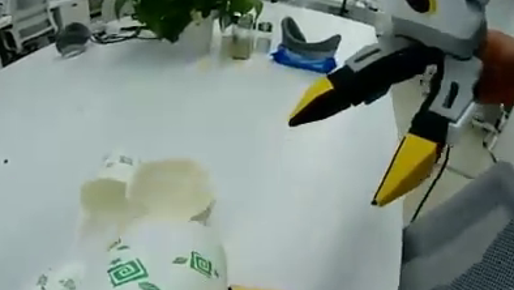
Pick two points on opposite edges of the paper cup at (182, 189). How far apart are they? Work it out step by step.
Physical size: about 7.3 cm
Edges: (130, 184), (211, 193)
Size in pixels = sqrt((211 - 130)^2 + (193 - 184)^2) = 81 px
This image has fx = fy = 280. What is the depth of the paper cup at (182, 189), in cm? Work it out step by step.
Depth = focal length * physical size / size in pixels = 280 * 7.3 / 81 = 25.2 cm
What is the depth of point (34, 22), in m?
2.012
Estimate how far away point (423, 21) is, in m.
0.142
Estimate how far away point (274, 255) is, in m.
0.288
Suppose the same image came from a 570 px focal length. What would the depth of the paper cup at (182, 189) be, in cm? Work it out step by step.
Depth = focal length * physical size / size in pixels = 570 * 7.3 / 81 = 51.4 cm
